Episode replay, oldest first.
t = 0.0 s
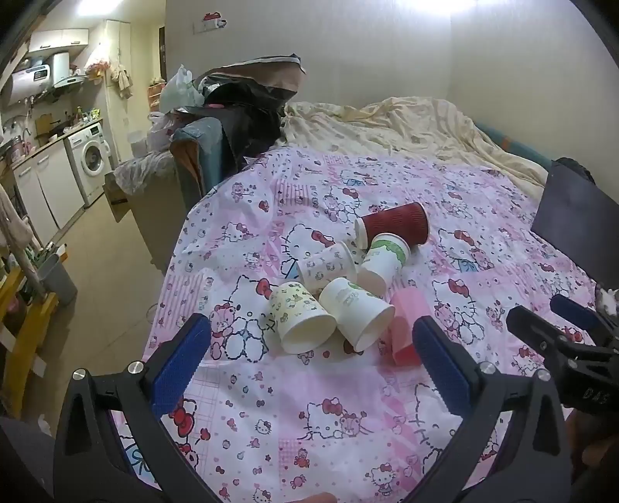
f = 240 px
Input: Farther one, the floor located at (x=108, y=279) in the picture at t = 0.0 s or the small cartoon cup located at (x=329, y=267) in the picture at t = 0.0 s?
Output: The floor
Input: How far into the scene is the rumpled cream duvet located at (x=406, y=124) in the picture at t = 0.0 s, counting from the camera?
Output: About 1218 millimetres
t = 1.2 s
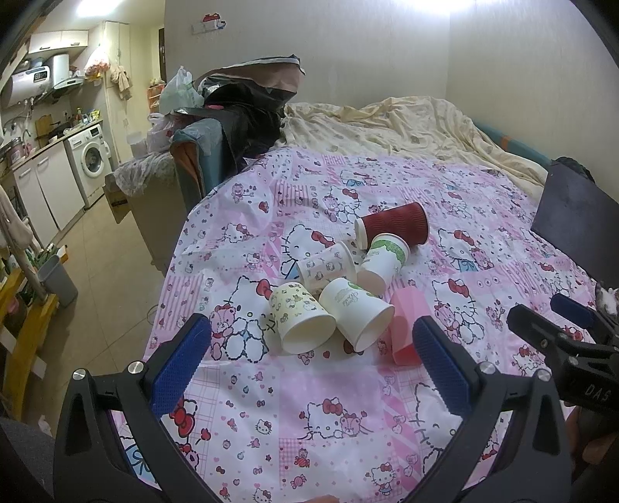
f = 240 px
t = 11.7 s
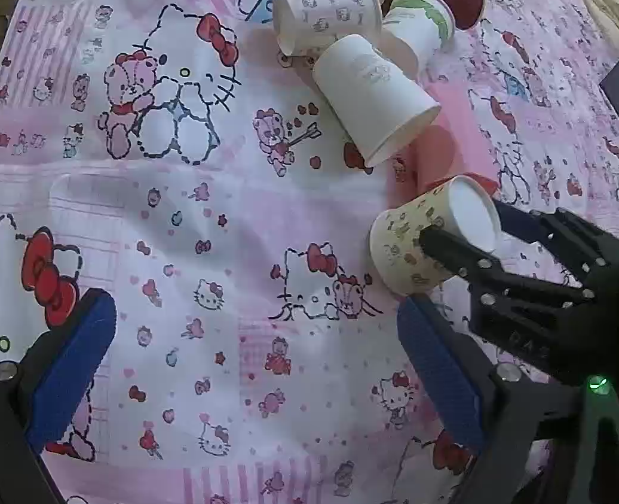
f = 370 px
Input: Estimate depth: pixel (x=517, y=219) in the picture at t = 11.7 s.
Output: About 224 millimetres
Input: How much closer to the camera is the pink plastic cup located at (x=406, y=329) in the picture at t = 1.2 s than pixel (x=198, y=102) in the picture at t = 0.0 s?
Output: 629 millimetres
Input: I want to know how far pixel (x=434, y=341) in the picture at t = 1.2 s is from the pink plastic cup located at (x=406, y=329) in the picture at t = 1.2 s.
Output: About 192 millimetres
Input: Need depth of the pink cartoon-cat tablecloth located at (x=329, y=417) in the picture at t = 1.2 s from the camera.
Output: About 218 millimetres
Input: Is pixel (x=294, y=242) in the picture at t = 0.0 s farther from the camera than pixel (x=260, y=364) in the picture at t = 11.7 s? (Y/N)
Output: Y
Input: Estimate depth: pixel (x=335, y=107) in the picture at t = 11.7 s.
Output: About 255 millimetres
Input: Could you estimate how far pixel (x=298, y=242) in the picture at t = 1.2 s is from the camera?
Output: About 436 millimetres
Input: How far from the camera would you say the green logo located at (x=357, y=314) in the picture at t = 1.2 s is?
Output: About 261 millimetres
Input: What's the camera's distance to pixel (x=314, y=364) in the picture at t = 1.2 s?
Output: About 271 millimetres
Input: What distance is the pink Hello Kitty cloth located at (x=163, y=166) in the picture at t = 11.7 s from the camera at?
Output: About 203 millimetres
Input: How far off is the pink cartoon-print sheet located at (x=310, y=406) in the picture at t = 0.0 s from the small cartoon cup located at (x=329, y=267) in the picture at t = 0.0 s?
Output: About 183 millimetres
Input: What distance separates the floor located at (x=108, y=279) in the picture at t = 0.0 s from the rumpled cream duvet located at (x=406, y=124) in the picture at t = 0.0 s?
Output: About 1987 millimetres
